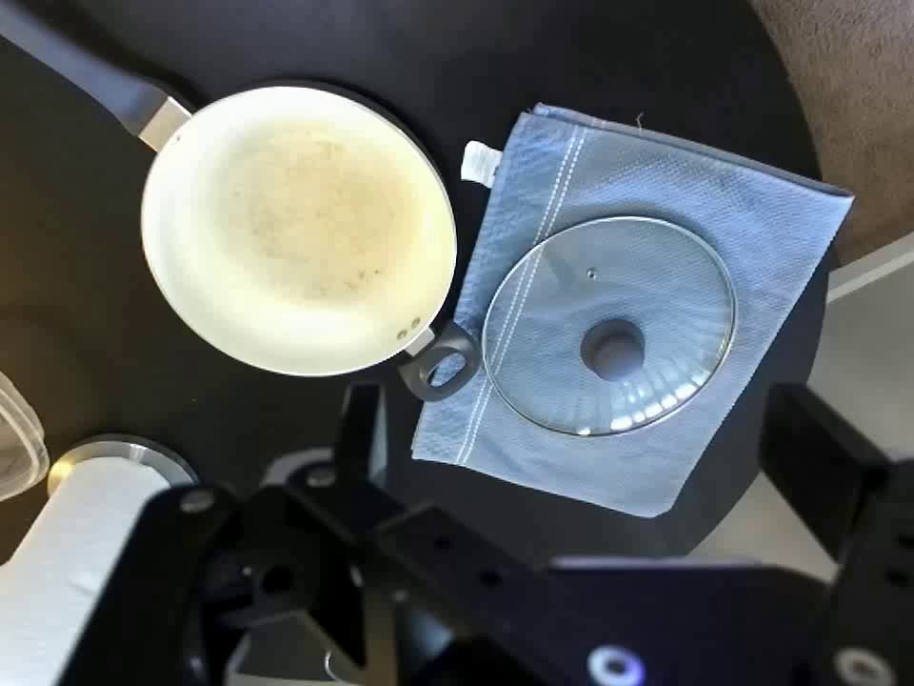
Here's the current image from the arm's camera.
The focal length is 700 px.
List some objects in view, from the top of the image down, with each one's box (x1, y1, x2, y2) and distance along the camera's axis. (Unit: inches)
blue cloth placemat: [413, 105, 852, 516]; 25.0 in
glass pot lid: [483, 216, 736, 436]; 27.3 in

